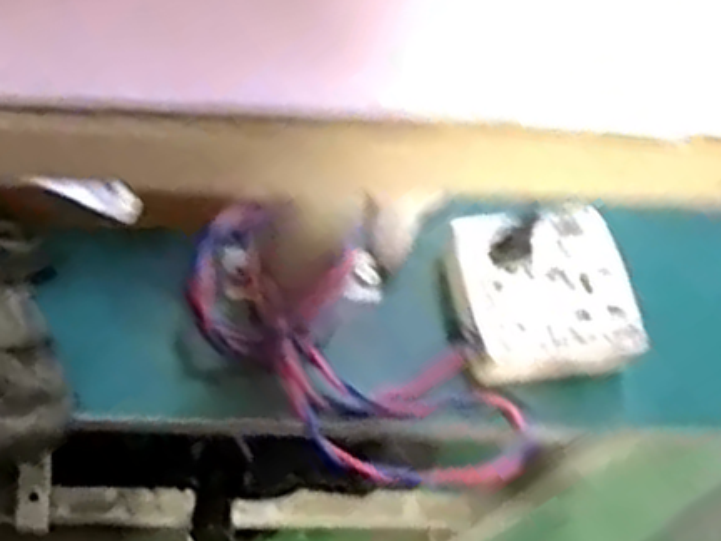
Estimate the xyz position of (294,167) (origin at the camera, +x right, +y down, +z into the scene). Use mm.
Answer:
(-10, -15, 178)

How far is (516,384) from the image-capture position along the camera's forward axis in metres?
0.684

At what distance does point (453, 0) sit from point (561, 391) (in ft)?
1.755

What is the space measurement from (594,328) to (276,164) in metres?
0.514

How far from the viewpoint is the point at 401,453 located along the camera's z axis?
668 millimetres

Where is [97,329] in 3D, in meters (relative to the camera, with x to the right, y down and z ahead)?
(-0.150, 0.034, 0.663)

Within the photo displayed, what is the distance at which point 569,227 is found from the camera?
681 millimetres

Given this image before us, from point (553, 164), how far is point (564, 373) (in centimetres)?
50.5

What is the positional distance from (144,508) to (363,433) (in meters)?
0.591

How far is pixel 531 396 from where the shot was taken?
2.304 feet

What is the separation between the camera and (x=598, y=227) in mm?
685

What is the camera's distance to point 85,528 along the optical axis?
1.205 meters

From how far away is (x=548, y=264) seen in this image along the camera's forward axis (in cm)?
67.7

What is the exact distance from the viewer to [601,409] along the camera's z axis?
694 mm

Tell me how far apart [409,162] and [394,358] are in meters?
0.496

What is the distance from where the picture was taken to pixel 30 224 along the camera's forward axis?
65.2 cm

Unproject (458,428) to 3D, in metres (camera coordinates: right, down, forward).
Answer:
(0.050, 0.085, 0.669)
